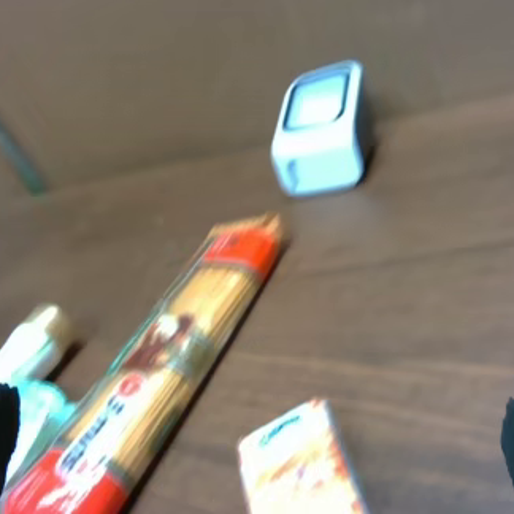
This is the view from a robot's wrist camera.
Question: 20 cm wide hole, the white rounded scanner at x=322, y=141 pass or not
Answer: Yes.

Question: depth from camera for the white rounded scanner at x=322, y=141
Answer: About 50.5 cm.

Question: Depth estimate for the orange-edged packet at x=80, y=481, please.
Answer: About 29.0 cm.

